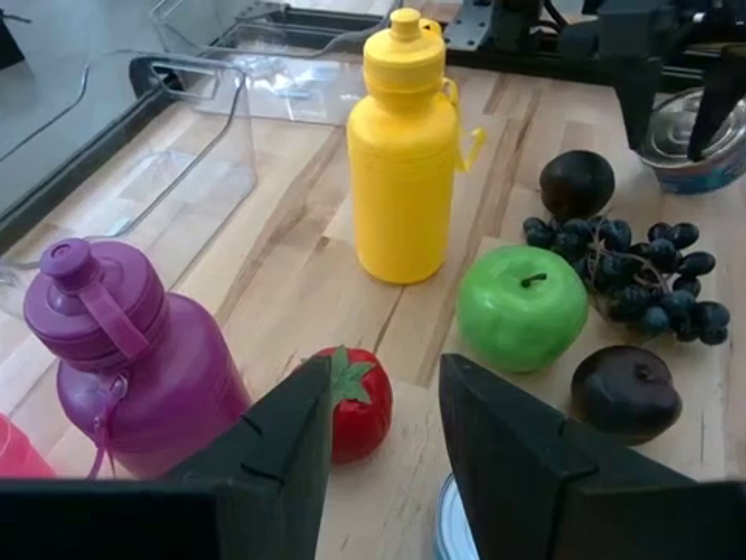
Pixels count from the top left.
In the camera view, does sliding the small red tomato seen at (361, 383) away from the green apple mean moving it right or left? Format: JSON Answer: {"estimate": "left"}
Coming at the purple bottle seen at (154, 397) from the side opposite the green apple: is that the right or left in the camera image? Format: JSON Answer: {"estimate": "left"}
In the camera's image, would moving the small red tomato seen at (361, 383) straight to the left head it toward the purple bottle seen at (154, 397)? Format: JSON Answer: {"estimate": "yes"}
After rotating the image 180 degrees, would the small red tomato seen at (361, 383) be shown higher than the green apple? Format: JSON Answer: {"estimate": "yes"}
